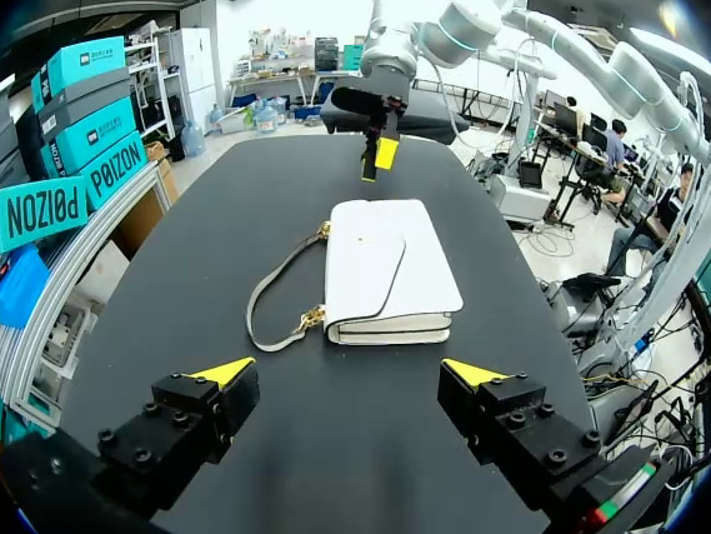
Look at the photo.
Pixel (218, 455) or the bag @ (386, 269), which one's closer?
Pretty sure it's pixel (218, 455).

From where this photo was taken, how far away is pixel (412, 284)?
Pixel (412, 284) sits about 27.2 cm away.

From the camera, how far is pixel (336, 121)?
Roughly 108.2 cm.

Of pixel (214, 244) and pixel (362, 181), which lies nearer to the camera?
That would be pixel (214, 244).

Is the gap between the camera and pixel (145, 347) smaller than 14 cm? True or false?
false

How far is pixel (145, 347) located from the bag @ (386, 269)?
Around 32.5 cm.

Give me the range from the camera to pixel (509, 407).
It's roughly 6.4 cm from the lens.

